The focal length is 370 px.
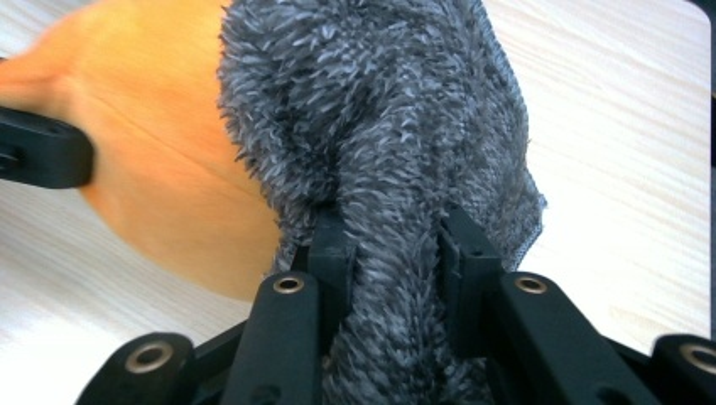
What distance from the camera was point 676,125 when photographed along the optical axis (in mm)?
268

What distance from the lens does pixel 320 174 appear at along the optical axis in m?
0.090

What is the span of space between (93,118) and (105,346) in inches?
4.10

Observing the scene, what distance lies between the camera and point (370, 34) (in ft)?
0.279

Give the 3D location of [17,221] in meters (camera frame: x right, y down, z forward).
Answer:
(-0.172, 0.010, 0.185)

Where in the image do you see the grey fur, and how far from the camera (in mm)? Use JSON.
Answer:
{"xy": [380, 127], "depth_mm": 84}

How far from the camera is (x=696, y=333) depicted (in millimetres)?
198

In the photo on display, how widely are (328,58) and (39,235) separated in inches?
7.47

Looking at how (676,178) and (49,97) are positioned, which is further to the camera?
(676,178)

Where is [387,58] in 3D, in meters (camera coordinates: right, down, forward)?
(0.007, -0.034, 0.086)

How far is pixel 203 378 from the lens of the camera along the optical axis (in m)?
0.061

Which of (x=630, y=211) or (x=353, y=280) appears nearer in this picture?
(x=353, y=280)

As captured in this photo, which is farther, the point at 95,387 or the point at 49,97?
the point at 49,97

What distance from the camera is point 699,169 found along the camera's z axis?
0.823 ft

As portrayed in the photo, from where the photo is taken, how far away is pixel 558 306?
0.207 feet

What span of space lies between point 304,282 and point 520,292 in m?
0.040

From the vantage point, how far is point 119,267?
0.180 meters

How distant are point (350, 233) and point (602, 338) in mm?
49
